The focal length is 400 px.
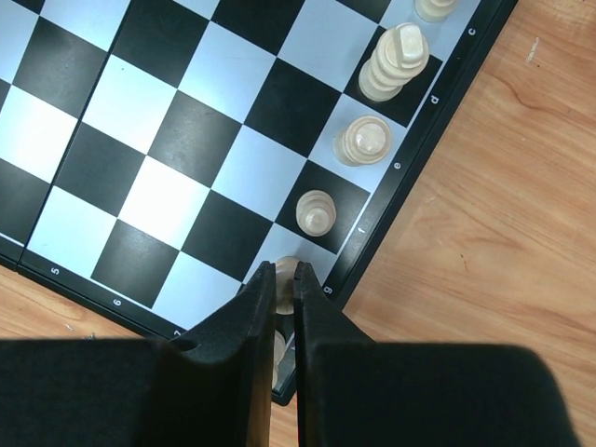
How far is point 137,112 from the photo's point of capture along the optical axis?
0.17 metres

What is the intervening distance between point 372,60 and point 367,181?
0.05m

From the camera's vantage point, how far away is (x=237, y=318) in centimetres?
9.1

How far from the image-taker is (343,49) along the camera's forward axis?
0.17 metres

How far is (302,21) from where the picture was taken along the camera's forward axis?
16.5 centimetres

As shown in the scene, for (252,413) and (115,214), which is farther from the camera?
(115,214)

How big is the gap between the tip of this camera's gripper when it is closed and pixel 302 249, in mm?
32

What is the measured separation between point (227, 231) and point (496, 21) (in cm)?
14.5

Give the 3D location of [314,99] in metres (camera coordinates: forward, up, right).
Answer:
(0.170, 0.053, 0.007)

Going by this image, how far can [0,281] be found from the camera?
202 mm

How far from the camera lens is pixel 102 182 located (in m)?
0.18

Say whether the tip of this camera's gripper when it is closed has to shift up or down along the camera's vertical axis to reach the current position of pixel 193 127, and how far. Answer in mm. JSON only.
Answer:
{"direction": "up", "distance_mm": 60}

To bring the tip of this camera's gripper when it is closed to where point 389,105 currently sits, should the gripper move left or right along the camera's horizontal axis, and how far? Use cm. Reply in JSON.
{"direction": "right", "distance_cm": 4.3}

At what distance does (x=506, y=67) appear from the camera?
18.2 cm

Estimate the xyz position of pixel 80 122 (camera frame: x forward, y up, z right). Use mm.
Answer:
(174, 44, -94)

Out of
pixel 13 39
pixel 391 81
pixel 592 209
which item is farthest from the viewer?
pixel 592 209

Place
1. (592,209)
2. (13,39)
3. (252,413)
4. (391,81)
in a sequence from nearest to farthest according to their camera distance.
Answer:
(252,413), (391,81), (13,39), (592,209)

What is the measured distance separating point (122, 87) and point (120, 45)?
0.056 feet

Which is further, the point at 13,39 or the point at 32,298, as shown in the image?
the point at 32,298

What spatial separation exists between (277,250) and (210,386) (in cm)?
13.4

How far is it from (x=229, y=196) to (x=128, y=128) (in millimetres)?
52

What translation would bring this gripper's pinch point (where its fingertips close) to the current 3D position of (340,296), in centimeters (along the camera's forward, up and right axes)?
(3.3, -1.5, 2.3)

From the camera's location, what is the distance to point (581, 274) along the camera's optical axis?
0.20 m

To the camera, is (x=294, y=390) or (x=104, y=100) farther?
(x=294, y=390)

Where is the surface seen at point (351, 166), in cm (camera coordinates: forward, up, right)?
(17.1, 2.5, 2.3)

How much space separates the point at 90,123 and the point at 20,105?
0.03 metres

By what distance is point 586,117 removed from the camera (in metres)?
0.18
